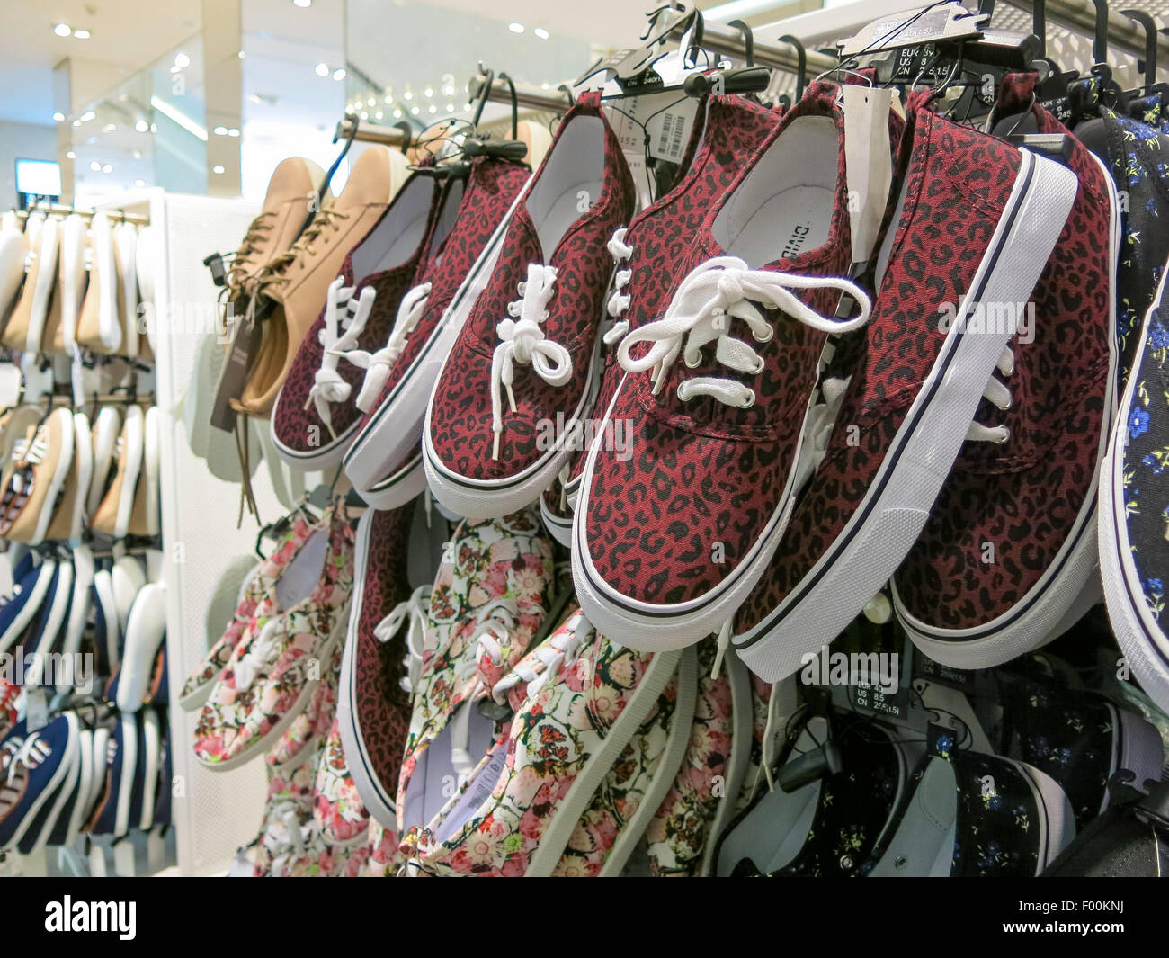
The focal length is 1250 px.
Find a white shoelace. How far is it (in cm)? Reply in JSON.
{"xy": [713, 324], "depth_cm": 57.4}
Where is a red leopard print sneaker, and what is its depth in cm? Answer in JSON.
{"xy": [910, 380], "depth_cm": 55.2}
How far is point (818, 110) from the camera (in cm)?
59.8
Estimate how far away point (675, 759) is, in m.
0.718
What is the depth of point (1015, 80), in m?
0.607
